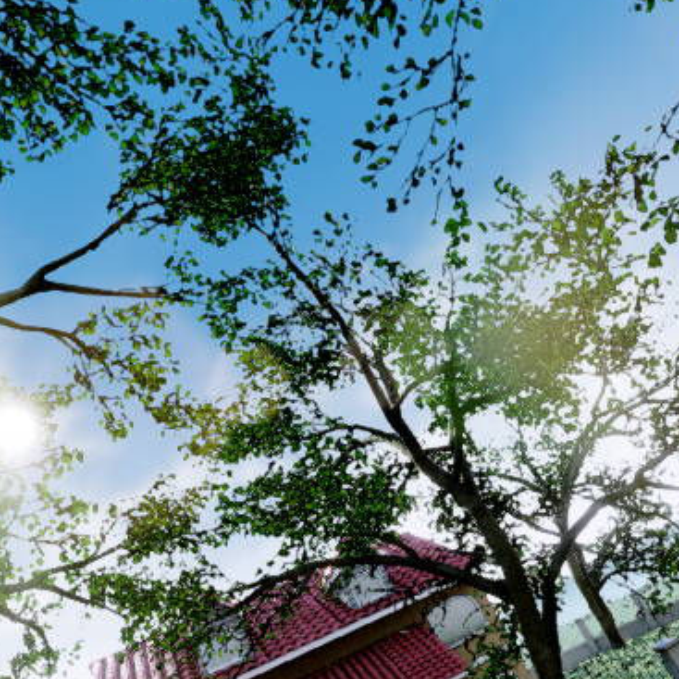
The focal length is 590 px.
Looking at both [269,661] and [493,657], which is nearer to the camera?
[493,657]

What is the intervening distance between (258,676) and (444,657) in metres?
6.63

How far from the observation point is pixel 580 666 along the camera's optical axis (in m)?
36.7

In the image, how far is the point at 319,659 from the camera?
69.0 feet

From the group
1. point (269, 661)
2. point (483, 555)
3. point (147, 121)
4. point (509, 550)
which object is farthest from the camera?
point (269, 661)

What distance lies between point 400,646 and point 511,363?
14.9 m

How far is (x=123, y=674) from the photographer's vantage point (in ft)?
71.2

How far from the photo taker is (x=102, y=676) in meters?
22.3

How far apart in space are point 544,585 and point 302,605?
14990 mm

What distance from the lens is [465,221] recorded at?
7.27m

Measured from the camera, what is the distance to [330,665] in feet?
68.8

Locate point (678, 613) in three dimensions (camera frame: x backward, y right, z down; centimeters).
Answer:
(-3453, 1952, 1601)

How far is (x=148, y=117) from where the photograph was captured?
28.4 feet

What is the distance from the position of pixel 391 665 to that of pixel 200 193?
57.4ft

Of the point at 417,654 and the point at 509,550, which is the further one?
the point at 417,654

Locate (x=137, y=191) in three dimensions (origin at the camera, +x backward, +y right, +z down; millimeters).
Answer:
(-10331, -3557, -2548)

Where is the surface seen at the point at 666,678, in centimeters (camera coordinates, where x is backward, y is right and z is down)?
(-2233, 1230, 1287)

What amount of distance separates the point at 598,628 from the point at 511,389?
5805 centimetres

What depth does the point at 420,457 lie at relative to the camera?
13.2 metres

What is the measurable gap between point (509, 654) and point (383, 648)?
9.45 meters

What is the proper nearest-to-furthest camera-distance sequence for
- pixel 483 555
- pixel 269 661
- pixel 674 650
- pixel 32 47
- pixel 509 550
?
pixel 32 47 < pixel 509 550 < pixel 483 555 < pixel 674 650 < pixel 269 661

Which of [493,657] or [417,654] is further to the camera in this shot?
[417,654]

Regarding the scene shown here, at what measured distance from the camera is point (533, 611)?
10.7m
